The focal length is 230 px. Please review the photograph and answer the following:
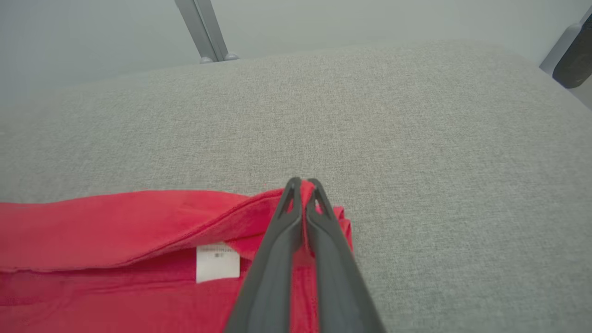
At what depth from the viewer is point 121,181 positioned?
20.0 cm

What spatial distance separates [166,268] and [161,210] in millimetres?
37

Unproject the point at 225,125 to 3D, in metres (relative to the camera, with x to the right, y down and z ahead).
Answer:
(-0.071, -0.040, 0.230)

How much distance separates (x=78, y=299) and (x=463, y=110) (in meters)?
0.348

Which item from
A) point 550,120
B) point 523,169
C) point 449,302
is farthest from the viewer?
point 550,120

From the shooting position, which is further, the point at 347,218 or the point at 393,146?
the point at 393,146

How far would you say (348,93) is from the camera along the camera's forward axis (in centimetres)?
24.6

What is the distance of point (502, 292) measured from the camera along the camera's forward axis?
13.2 cm

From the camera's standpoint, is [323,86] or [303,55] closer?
[323,86]

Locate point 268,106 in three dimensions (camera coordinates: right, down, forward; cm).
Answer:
(-2.8, -6.3, 24.3)

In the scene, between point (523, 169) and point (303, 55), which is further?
point (303, 55)

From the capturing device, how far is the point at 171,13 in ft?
1.700

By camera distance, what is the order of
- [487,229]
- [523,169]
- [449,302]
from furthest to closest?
[523,169]
[487,229]
[449,302]

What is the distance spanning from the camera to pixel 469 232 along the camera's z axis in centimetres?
15.2

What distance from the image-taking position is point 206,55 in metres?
0.604

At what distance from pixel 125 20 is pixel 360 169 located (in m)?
0.664

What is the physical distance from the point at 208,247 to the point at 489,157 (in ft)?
0.741

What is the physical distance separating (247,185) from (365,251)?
0.101 m

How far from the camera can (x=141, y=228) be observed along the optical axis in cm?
14.7

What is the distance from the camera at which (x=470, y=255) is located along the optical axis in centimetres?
14.4

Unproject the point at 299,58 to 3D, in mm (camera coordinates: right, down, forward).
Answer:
(6, -150, 317)

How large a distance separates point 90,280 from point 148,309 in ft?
0.167

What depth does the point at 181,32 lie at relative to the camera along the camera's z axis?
21.73 inches
